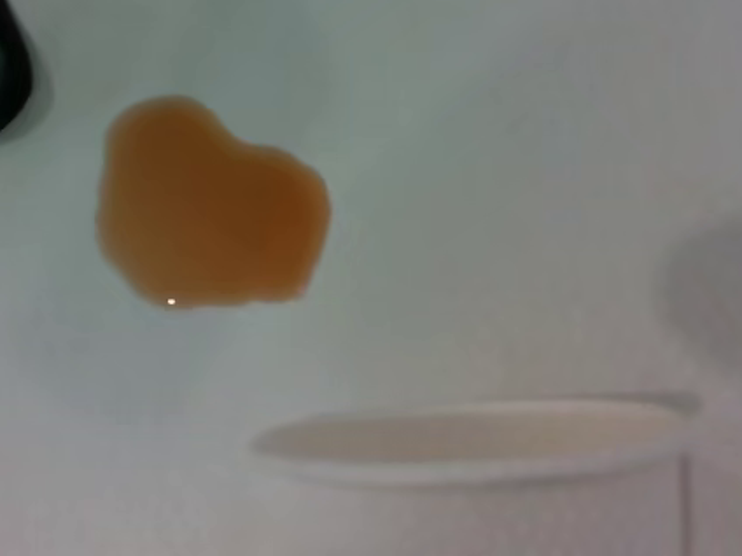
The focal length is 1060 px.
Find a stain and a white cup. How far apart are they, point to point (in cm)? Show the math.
Stain: pixel (212, 219), depth ≈ 23.3 cm
White cup: pixel (562, 476), depth ≈ 20.8 cm
Gap in the image plane ≈ 8.4 cm
Depth gap = 23.3 - 20.8 = 2.5 cm
Straight-line distance = √(gap in the image plane² + depth gap²) = √(8.4² + 2.5²) = 8.8 cm
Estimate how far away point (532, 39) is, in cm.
23.2
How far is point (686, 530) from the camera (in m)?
0.203
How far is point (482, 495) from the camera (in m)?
0.210
